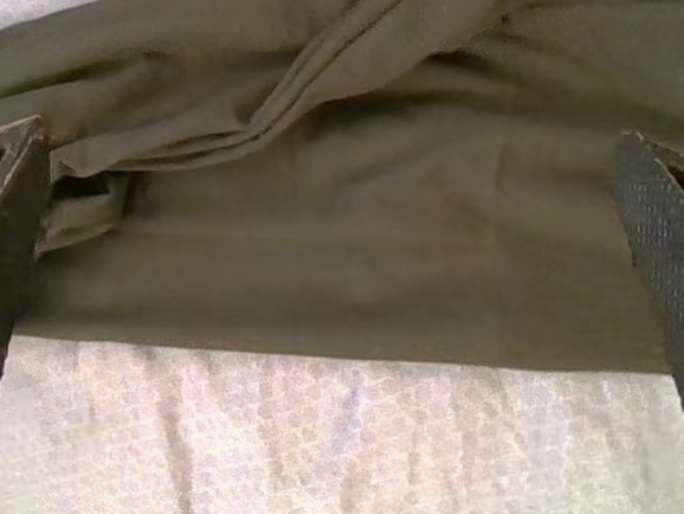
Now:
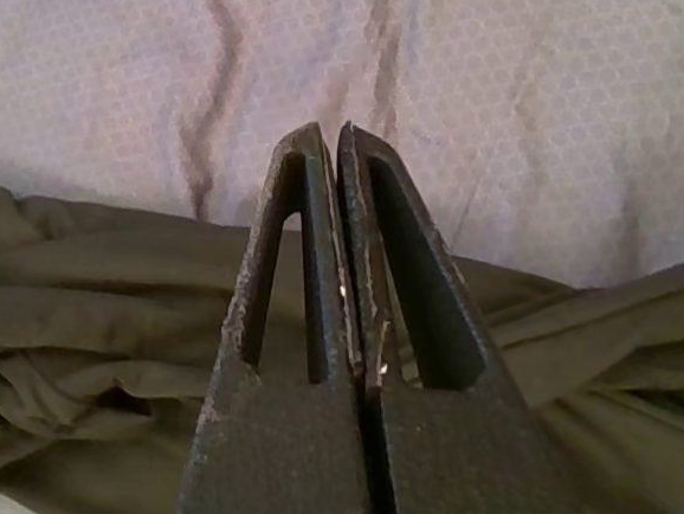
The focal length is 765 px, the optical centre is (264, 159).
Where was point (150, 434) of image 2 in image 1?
[123, 221]
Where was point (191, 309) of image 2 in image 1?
[119, 80]
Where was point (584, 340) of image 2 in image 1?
out of view
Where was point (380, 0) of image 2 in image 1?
out of view
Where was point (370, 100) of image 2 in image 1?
out of view
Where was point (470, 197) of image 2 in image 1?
out of view
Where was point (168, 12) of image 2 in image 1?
out of view
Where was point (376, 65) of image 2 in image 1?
out of view
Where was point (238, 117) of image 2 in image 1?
out of view
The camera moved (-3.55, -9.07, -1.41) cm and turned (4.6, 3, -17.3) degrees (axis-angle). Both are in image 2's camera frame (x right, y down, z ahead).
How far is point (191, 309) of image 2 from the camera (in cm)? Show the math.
In image 1: (119, 80)
Lens distortion: small
Without the rotation = (119, 80) rotated by (-4.6, -3, 17.3) degrees = (100, 95)
Parallax in y = 95 - 309 = -214 px
Pixels from centre = 95 - 159 = -64 px
Depth = (focal length * move down - pixels from centre * move ahead) / parallax = (765 * (-9.07) - (-64) * (-1.41)) / (-214) = (-6938.55 - 90.24) / (-214) = -7028.79 / (-214) = 32.8 cm
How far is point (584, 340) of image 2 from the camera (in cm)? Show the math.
In image 1: out of view, so can't triangulate
Estimated depth ≈ 27.2 cm
